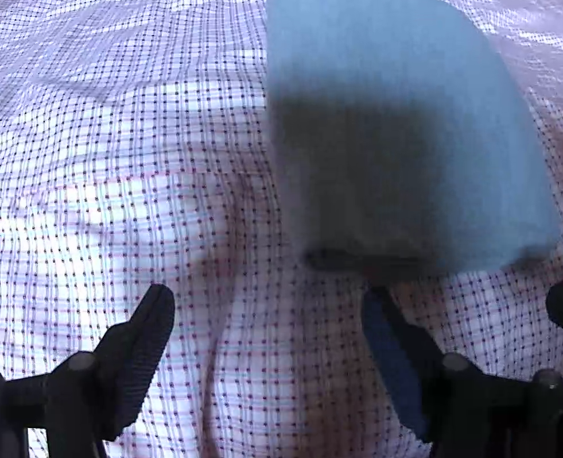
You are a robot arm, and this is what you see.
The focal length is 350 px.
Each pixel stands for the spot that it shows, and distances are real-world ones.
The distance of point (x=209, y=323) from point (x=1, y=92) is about 245 mm.
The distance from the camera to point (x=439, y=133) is 149 mm.
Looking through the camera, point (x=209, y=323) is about 148 mm away.
